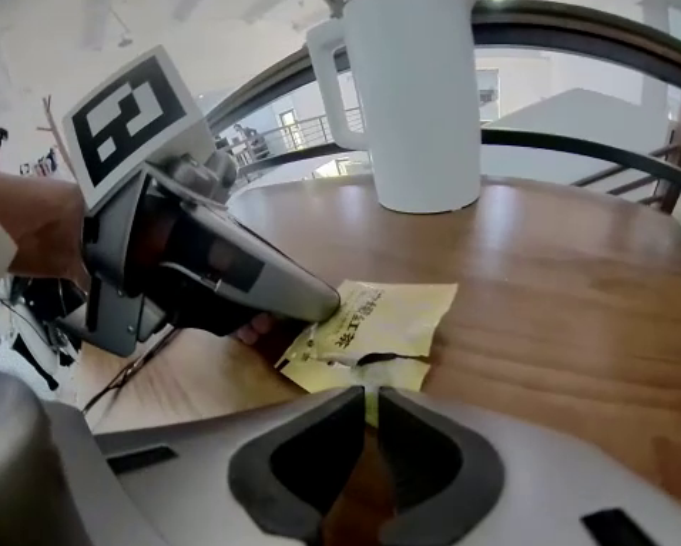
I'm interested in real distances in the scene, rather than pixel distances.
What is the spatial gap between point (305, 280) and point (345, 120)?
260mm

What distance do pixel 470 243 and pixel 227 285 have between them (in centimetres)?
19.6

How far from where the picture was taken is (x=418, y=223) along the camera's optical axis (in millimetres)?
226

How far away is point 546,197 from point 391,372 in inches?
11.86

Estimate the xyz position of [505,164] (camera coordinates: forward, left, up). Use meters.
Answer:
(0.313, -0.305, 0.214)

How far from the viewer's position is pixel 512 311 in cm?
11.5

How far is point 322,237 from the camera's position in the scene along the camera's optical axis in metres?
0.26

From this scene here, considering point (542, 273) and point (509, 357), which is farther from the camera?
point (542, 273)

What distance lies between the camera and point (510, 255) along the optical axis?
0.15 m

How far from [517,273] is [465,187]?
0.12 m

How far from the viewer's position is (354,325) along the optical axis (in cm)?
13.9

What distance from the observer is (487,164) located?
331 millimetres

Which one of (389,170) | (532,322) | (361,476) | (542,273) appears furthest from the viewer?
(389,170)

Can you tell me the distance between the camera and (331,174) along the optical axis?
482mm

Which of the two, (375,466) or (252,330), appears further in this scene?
(252,330)

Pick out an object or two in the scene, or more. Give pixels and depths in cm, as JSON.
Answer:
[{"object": "yellow tea bag sachet", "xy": [375, 315], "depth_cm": 13.8}]

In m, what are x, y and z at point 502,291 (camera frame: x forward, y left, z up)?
(0.129, -0.117, -0.013)

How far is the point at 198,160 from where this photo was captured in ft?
0.37
